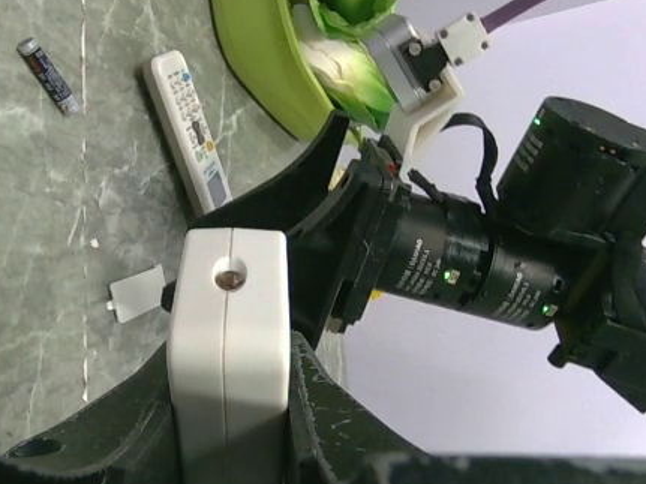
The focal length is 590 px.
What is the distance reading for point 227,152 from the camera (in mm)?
542

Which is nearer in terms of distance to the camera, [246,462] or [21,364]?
[246,462]

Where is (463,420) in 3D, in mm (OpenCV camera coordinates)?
(198, 252, 837)

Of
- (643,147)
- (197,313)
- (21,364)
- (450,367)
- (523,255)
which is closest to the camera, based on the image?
(197,313)

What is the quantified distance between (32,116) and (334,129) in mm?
165

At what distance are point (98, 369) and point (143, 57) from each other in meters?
0.230

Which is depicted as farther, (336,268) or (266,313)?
(336,268)

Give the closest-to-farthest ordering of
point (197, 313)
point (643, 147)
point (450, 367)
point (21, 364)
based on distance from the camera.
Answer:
point (197, 313)
point (21, 364)
point (643, 147)
point (450, 367)

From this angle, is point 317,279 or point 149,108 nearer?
point 317,279

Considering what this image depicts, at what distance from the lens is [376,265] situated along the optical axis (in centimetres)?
29.2

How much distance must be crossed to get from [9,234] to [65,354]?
0.066 metres

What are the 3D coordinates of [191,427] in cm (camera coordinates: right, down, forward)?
(-2.3, 3.2, 9.8)

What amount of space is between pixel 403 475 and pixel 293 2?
1.884 feet

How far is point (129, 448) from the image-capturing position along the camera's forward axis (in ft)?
0.242

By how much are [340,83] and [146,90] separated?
0.264 m

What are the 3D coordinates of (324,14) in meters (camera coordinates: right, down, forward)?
(0.000, -0.203, 0.534)

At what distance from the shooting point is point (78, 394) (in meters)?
0.283

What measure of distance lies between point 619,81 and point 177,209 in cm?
74.5

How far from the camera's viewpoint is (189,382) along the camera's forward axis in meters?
0.094

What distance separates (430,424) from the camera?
2.776ft

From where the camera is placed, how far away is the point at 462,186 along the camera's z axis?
920 millimetres

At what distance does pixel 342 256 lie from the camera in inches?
10.33

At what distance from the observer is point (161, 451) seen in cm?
8.3
